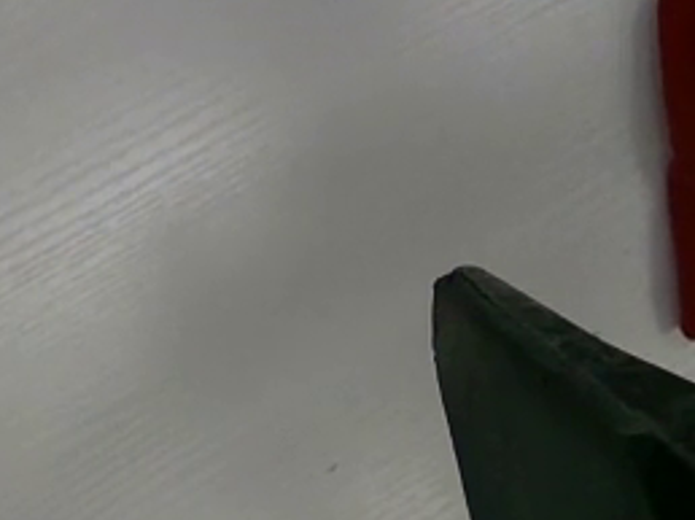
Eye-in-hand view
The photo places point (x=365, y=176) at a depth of 31.7 centimeters.
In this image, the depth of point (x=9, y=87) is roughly 30.9 centimeters.
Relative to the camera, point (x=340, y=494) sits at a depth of 32.3 centimeters.
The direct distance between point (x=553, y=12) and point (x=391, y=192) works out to 7.1 centimeters.
